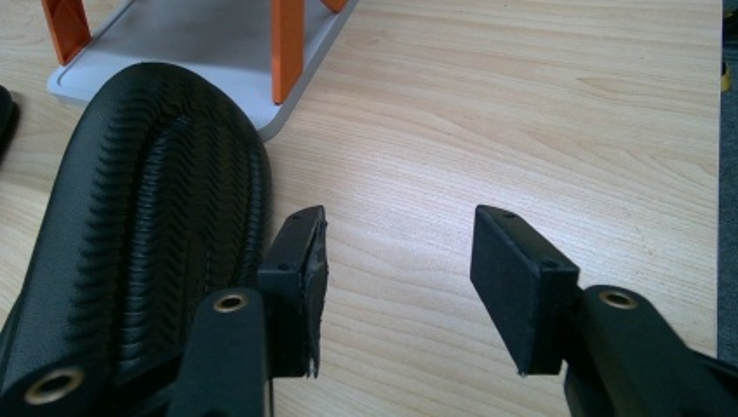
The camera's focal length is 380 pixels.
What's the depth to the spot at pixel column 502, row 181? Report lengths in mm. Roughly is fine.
Approximately 229 millimetres.
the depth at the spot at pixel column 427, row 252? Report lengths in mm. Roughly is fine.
Approximately 215 millimetres.
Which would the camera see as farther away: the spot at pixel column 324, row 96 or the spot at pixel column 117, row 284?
The spot at pixel column 324, row 96.
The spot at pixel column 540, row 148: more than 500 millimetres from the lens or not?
No.
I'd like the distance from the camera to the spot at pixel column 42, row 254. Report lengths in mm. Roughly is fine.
Approximately 123 millimetres.
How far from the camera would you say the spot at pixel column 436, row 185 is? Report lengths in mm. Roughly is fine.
Approximately 235 millimetres.
